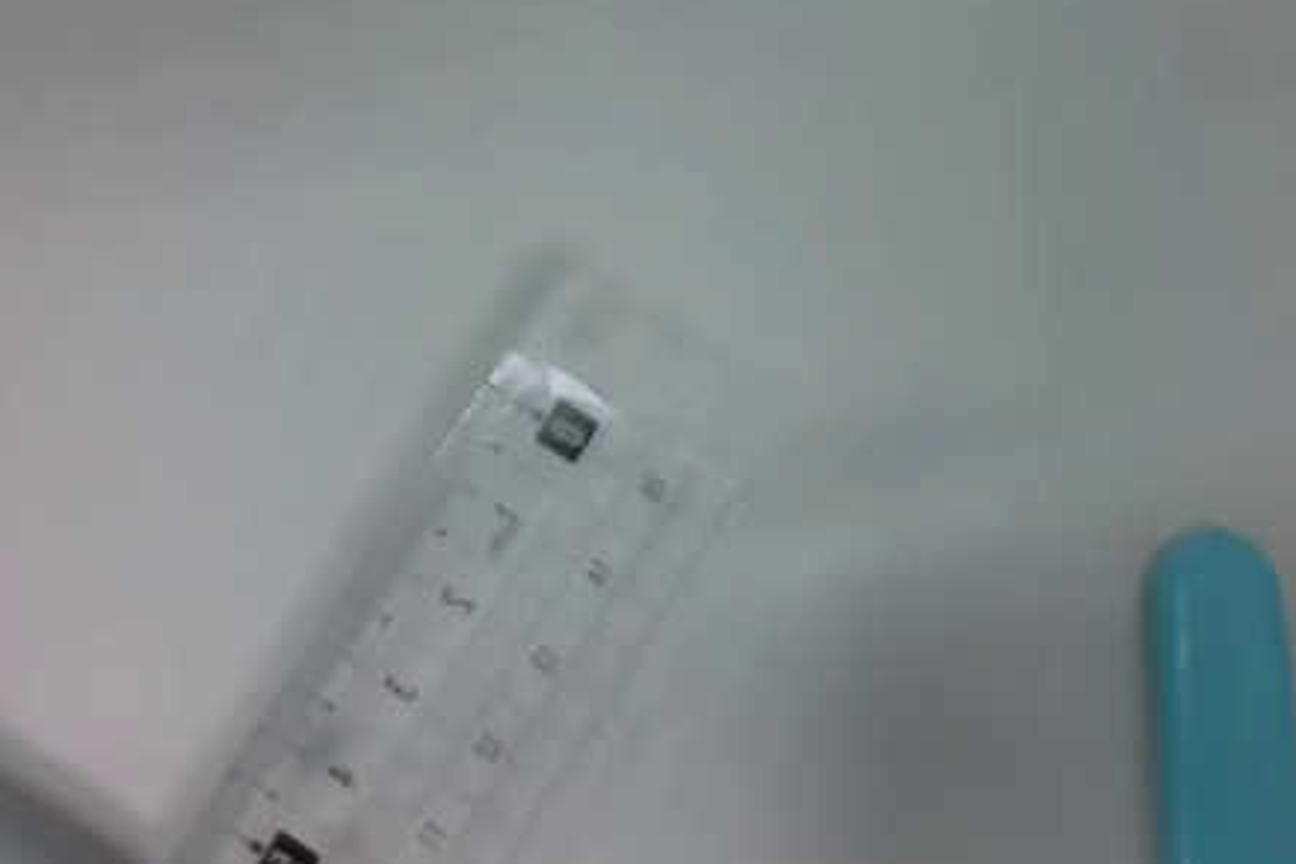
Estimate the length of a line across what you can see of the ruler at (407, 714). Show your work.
True size ≈ 3.0 cm
Opposite edges: (316, 649), (543, 810)
Size in pixels = √((543 − 316)² + (810 − 649)²) = 278 px
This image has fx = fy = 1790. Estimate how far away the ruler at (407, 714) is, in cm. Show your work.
Distance from the camera = focal length × true size ÷ size in pixels = 1790 × 3.0 ÷ 278 = 19.3 cm
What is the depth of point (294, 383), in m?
0.202
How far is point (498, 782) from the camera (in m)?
0.191
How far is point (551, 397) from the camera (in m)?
0.202
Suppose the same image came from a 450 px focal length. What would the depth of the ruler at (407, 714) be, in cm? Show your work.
Distance from the camera = focal length × true size ÷ size in pixels = 450 × 3.0 ÷ 278 = 4.9 cm
